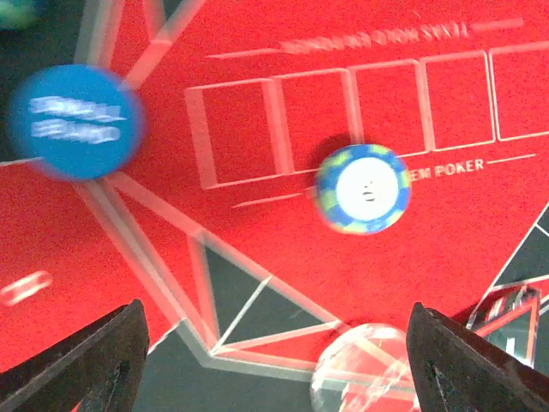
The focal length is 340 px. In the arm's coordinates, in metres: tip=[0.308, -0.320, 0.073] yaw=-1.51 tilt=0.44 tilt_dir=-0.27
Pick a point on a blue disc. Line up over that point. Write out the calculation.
Blue disc: pixel (73, 120)
Spot straight below the gripper: (258, 274)
Offset right in the image ≈ -0.079 m
Offset up in the image ≈ 0.069 m
Image right, in the arm's axes = (cos(yaw), sin(yaw)) = (cos(-1.51), sin(-1.51)) = (0.061, -0.998)
Image up, in the arm's axes = (-sin(yaw), cos(yaw)) = (0.998, 0.061)
Move = offset right * image right + offset up * image up = -0.079 * (0.061, -0.998) + 0.069 * (0.998, 0.061) = (0.064, 0.083) m
New position = tip + move = (0.308, -0.320) + (0.064, 0.083) = (0.372, -0.237) m
Length of the move = sqrt(0.064^2 + 0.083^2) = 0.105 m
Lined up before the move (within 0.02 m)? 0.105 >= 0.02, so no
